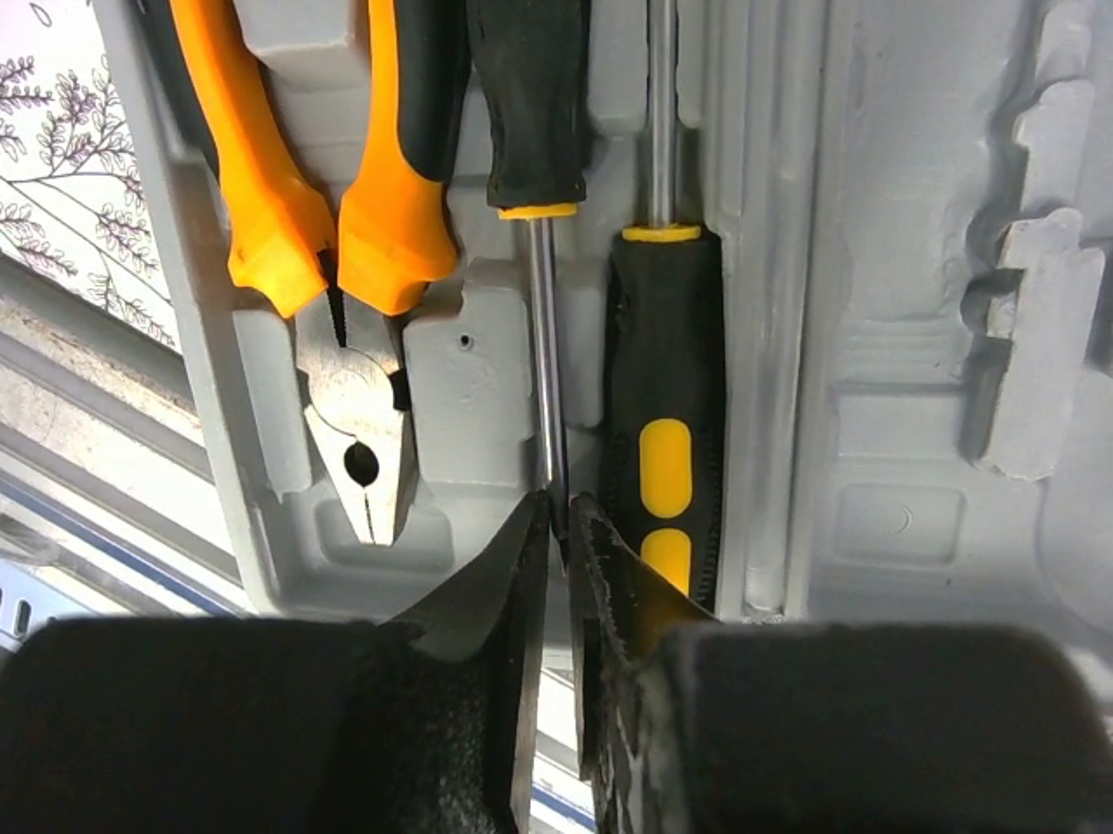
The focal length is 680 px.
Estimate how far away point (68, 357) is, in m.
0.185
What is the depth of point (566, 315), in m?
0.133
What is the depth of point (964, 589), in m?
0.151
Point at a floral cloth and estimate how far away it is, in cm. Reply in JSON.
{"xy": [75, 221], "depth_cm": 16.9}
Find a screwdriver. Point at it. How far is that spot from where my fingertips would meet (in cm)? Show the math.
Where the fingertips would meet: at (559, 510), depth ~ 14.9 cm
Screwdriver: at (666, 339), depth ~ 12.3 cm
Forward = object depth - fingertip depth = 12.3 - 14.9 = -2.6 cm
Right of the fingertips ~ 1.9 cm
Down from the fingertips ~ -3.4 cm
Straight-line distance = sqrt(forward**2 + right**2 + down**2) = sqrt((-2.6)**2 + 1.9**2 + (-3.4)**2) = 4.7 cm
